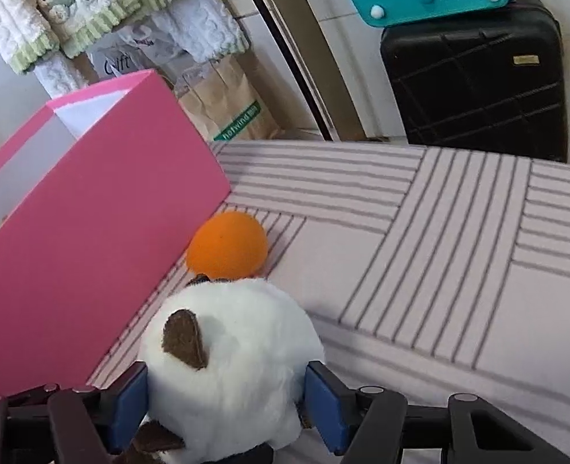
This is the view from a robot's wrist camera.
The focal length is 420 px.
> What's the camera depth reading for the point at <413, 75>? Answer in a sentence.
The depth at the point at <413, 75> is 75.5 cm.
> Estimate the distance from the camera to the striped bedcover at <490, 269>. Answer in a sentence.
From the viewpoint of this photo, the striped bedcover at <490, 269> is 19.5 cm away.
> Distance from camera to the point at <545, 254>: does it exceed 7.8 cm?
Yes
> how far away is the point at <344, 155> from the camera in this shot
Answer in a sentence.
The point at <344, 155> appears at a camera distance of 30.0 cm.
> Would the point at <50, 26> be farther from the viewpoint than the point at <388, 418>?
Yes
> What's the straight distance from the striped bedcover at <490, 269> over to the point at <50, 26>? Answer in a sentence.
The distance from the striped bedcover at <490, 269> to the point at <50, 26> is 101.3 cm.
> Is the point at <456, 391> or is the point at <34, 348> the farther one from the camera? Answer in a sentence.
Between the point at <456, 391> and the point at <34, 348>, the greater distance from the camera belongs to the point at <34, 348>.
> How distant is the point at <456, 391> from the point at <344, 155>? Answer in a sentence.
The vector from the point at <344, 155> to the point at <456, 391> has a length of 18.5 cm.
